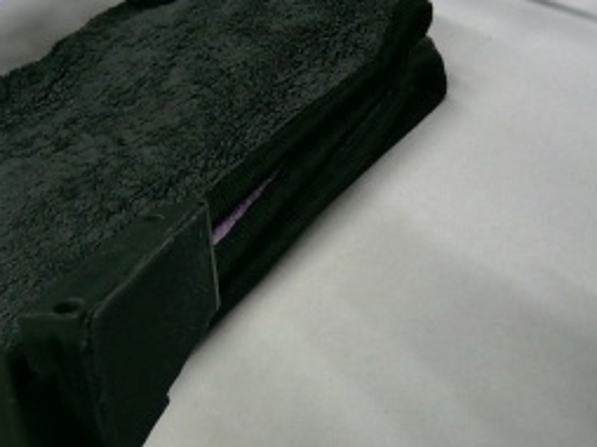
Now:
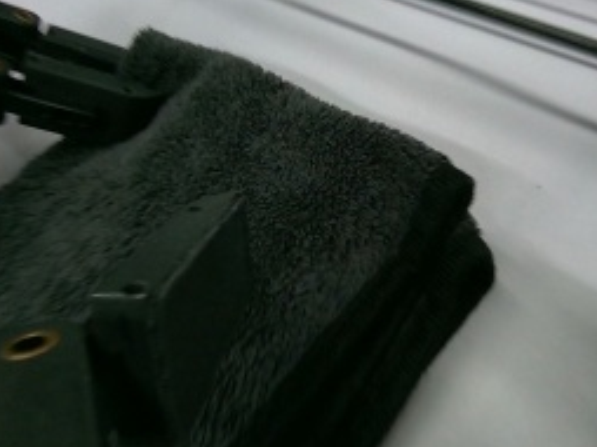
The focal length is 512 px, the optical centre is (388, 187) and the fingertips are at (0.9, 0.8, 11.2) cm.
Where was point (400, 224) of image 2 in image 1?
[377, 42]
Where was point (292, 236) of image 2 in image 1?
[296, 47]
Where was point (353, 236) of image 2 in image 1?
[341, 50]
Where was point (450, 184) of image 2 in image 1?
[413, 4]
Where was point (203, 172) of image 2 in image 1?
[231, 15]
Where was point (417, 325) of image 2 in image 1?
[384, 111]
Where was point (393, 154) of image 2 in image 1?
out of view
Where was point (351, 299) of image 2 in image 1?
[335, 86]
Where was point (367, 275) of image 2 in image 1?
[348, 73]
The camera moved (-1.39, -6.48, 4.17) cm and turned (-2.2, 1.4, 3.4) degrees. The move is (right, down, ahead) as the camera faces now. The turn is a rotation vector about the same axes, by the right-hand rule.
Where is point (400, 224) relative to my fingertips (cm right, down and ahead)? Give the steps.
Same point in image 1: (377, 42)
Lens distortion: small
Corrected for the turn = (377, 42) rotated by (2.2, -1.4, -3.4) degrees = (355, 22)
Disparity in y = 22 - 224 = -202 px
Pixels from centre = 22 - 187 = -165 px
Depth = (focal length × move down - pixels from centre × move ahead) / disparity = (512 × (-6.48) - (-165) × 4.17) / (-202) = (-3317.76 - (-688.05)) / (-202) = -2629.71 / (-202) = 13.0 cm
Right of the camera = (x - centre x) × depth / focal length = (400 - 388) × 13.0 / 512 = 0.3 cm
Down from the camera = (y - centre y) × depth / focal length = (224 - 187) × 13.0 / 512 = 0.9 cm
Offset = (right, down, depth) - fingertips = (0.3, 0.9, 13.0) - (0.9, 0.8, 11.2) = (-0.6, 0.1, 1.8) cm
Would the fingertips close on that exact spot? no
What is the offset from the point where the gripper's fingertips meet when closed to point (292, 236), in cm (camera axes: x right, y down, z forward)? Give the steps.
Same point in image 1: (296, 47)
Lens distortion: small
Corrected for the turn = (296, 47) rotated by (2.2, -1.4, -3.4) degrees = (273, 31)
Disparity in y = 31 - 236 = -205 px
Pixels from centre = 31 - 187 = -156 px
Depth = (focal length × move down - pixels from centre × move ahead) / disparity = (512 × (-6.48) - (-156) × 4.17) / (-205) = (-3317.76 - (-650.52)) / (-205) = -2667.24 / (-205) = 13.0 cm
Right of the camera = (x - centre x) × depth / focal length = (292 - 388) × 13.0 / 512 = -2.4 cm
Down from the camera = (y - centre y) × depth / focal length = (236 - 187) × 13.0 / 512 = 1.2 cm
Offset = (right, down, depth) - fingertips = (-2.4, 1.2, 13.0) - (0.9, 0.8, 11.2) = (-3.3, 0.4, 1.8) cm
Would the fingertips close on that exact spot? no
